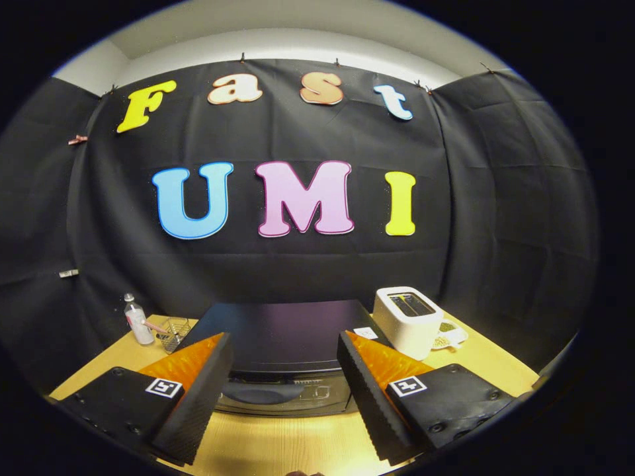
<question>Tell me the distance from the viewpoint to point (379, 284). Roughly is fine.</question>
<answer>About 88 centimetres.</answer>
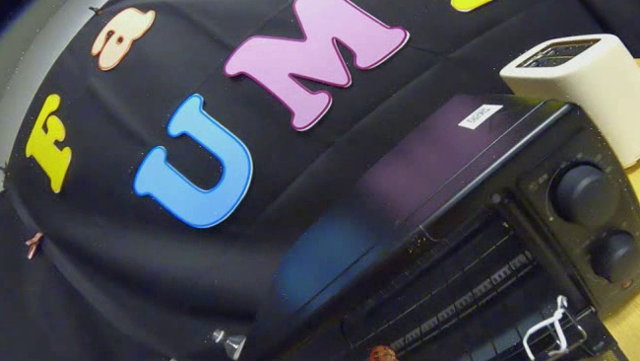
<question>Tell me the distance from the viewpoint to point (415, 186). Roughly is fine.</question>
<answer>About 20 centimetres.</answer>
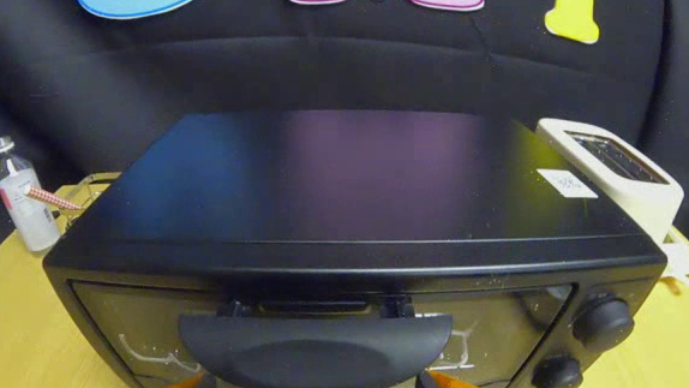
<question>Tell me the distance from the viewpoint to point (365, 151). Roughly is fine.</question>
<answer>About 25 centimetres.</answer>
